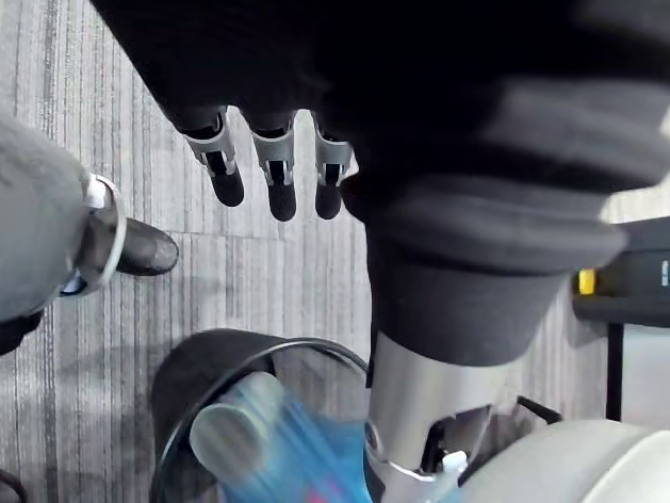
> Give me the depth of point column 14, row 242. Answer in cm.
around 13.5 centimeters
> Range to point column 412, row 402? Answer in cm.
around 7.4 centimeters
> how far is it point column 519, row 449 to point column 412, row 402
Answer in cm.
around 67.8 centimeters
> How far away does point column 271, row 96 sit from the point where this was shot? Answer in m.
around 0.081 meters
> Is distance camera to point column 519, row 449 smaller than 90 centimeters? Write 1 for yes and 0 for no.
1
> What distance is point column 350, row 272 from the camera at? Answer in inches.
around 24.0 inches
